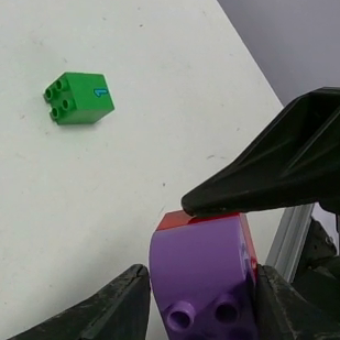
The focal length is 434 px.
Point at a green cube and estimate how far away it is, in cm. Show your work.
Position in the image: (78, 98)
Endpoints: (44, 98), (111, 98)
Span in the image = 111 − 44 = 67 px
Real span ≈ 5.4 cm
Distance from the camera = focal length × real span ÷ span in the image = 434 × 5.4 ÷ 67 = 35.0 cm
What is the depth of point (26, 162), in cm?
32.6
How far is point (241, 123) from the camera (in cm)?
58.0
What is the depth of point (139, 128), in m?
0.428
